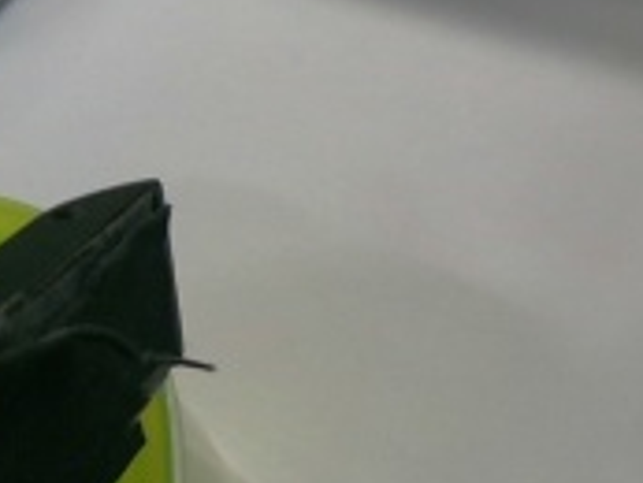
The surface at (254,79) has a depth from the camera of 22 centimetres.
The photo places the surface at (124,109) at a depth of 23 centimetres.
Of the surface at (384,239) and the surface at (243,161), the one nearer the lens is the surface at (384,239).
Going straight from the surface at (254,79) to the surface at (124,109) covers 4 centimetres.
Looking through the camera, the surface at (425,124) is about 19 centimetres away.
